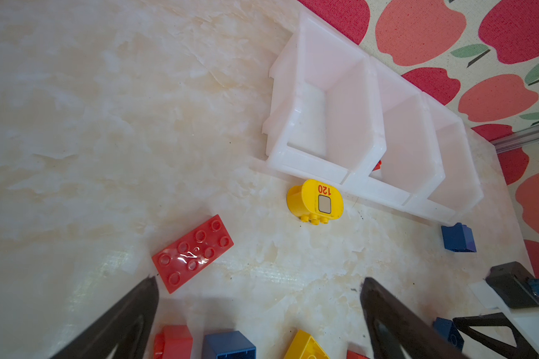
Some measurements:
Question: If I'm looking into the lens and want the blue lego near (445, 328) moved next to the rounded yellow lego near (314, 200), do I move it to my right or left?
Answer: right

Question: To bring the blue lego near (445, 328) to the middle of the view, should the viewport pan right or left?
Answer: right

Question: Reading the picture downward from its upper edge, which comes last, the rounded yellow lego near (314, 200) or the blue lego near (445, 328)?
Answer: the blue lego

